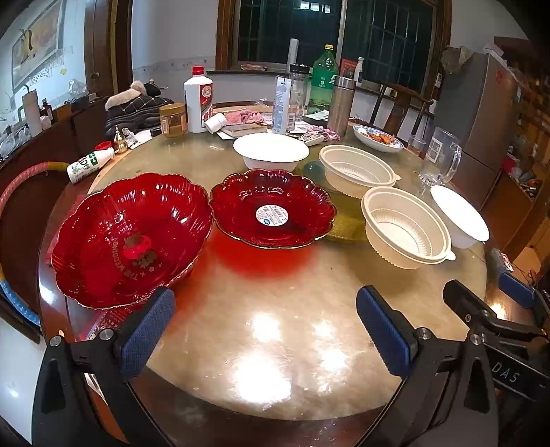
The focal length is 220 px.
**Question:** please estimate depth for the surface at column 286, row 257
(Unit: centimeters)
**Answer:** 28.9 centimetres.

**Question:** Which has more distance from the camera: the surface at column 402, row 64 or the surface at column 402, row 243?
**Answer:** The surface at column 402, row 64.

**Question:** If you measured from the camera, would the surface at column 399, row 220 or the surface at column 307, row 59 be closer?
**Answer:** The surface at column 399, row 220.

